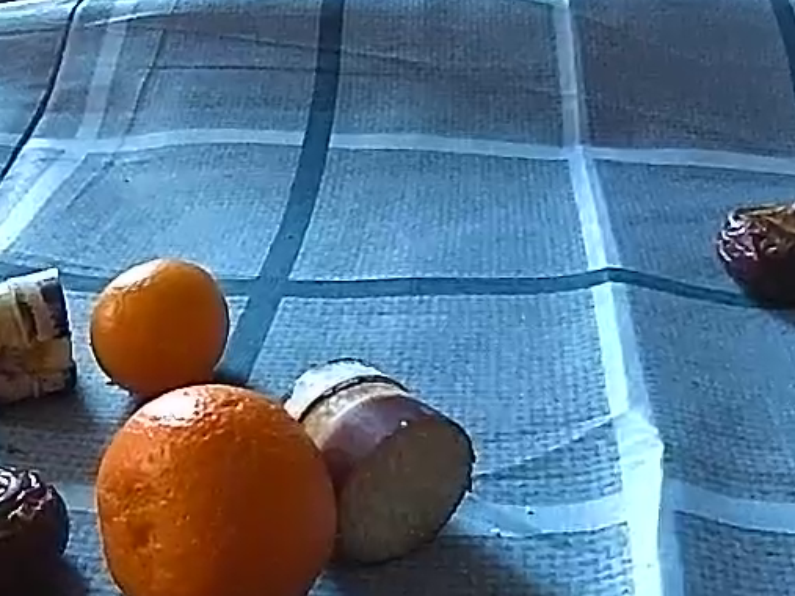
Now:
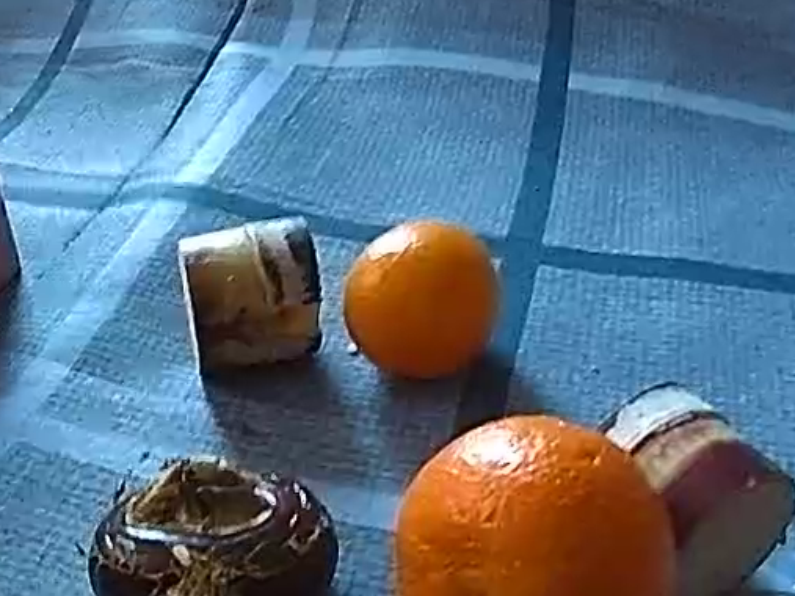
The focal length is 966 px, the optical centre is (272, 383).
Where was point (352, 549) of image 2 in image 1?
[92, 533]
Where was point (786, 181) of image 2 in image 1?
[529, 201]
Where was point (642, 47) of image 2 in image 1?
[400, 103]
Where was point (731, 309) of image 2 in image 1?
[456, 314]
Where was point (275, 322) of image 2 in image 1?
[32, 356]
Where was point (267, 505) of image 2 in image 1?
[1, 486]
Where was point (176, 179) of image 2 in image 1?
out of view
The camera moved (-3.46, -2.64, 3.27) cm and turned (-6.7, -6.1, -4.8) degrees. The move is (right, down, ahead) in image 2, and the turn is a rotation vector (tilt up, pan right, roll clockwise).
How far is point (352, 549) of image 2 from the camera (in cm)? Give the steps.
In image 1: (92, 533)
Lens distortion: small
With the camera's turn undone = (92, 533) rotated by (6.7, 6.1, 4.8) degrees = (191, 407)
Parallax in x = 191 - 352 = -161 px
Pixels from centre = 191 - 272 = -81 px
Depth = (focal length * move right - pixels from centre * move ahead) / parallax = (966 * (-3.46) - (-81) * 3.27) / (-161) = (-3342.36 - (-264.87)) / (-161) = -3077.49 / (-161) = 19.1 cm
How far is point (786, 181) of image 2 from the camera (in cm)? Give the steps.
In image 1: (529, 201)
Lens distortion: too large to triangulate
Estimated depth ~ 27.8 cm
